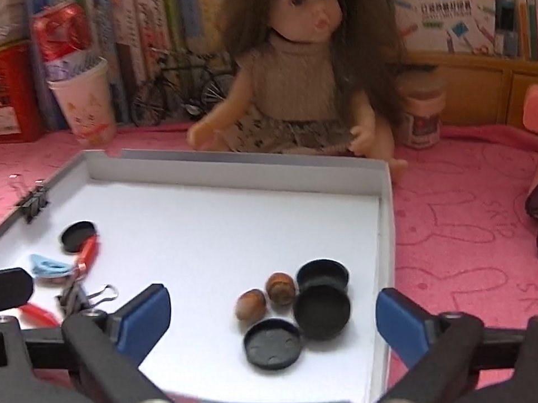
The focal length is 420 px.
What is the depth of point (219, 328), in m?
0.242
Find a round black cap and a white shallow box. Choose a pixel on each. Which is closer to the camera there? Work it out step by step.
Round black cap: at (320, 305), depth ≈ 23.5 cm
White shallow box: at (203, 225), depth ≈ 33.2 cm
Comparison: 23.5 < 33.2
Closer: round black cap
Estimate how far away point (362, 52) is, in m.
0.372
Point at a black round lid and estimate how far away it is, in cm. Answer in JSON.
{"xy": [271, 343], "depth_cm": 22.5}
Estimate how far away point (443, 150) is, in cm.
41.5
